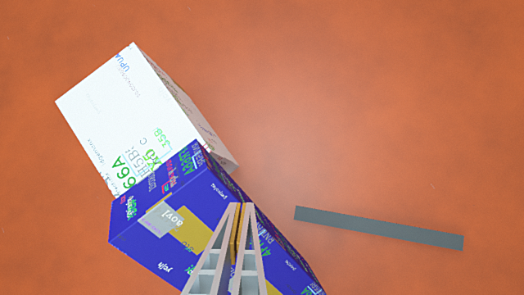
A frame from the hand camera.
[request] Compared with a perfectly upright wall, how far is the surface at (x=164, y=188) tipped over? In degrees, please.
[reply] 44
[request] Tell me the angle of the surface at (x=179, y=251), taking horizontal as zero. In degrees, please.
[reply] 44
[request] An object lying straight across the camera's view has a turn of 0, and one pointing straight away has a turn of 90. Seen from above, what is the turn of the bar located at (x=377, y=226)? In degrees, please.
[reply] 10
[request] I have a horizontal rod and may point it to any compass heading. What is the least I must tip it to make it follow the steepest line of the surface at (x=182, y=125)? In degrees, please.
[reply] 0
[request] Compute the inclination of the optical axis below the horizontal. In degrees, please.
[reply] 79
